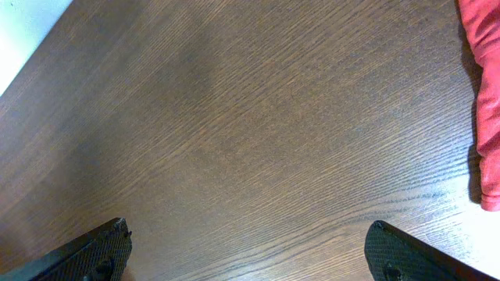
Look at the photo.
[request] Could you tell me the side and height adjustment to line the gripper up with the cloth at <480, 31>?
[reply] right by 18.3 cm, up by 6.6 cm
[request] From where this photo was taken, how far away is the cloth at <480, 31>?
[reply] 19.9 cm
